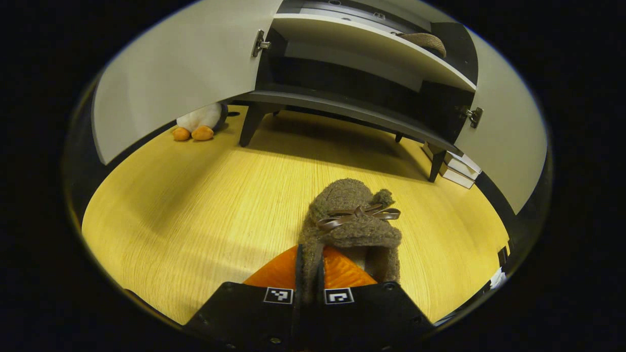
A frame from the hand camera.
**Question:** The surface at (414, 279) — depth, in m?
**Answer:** 0.138 m

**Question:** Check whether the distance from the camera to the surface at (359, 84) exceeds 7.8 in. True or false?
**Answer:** true

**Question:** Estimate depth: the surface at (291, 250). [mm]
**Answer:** 128 mm

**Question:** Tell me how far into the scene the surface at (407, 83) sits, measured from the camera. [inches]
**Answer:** 15.9 in

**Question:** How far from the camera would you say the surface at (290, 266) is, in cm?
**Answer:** 10.3 cm

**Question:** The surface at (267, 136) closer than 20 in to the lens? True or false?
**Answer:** true

